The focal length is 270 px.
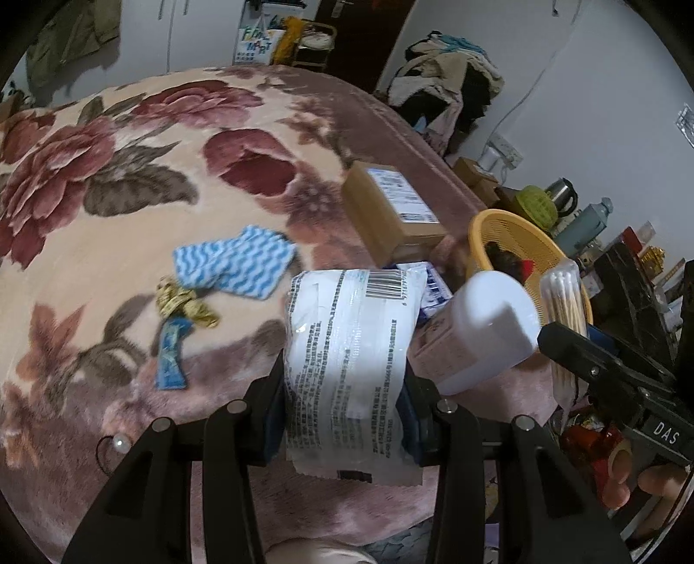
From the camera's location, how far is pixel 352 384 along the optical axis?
0.09 meters

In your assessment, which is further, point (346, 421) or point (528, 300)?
point (528, 300)

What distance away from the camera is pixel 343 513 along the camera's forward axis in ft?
0.67

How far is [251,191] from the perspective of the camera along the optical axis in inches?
14.92

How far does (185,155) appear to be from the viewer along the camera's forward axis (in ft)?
1.31

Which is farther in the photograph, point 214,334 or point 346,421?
point 214,334

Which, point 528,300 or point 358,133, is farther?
point 358,133

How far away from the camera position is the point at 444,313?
10.20 inches

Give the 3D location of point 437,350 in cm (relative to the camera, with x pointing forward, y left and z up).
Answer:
(26.2, -9.4, -6.3)

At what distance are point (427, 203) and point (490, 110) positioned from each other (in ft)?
4.85

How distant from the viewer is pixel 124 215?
306 mm

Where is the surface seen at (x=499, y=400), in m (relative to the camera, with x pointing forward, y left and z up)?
(0.309, -0.216, -0.155)

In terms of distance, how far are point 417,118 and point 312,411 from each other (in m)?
1.70

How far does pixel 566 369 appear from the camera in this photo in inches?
3.97

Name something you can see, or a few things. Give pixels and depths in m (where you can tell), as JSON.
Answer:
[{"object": "white packet", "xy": [351, 347], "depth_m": 0.093}, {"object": "wavy-striped cloth", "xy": [236, 266], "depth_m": 0.277}, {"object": "floral blanket", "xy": [108, 173]}]

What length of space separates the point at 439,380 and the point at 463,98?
1603 millimetres

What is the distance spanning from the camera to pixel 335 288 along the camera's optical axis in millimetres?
107

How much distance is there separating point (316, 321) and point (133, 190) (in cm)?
46.1
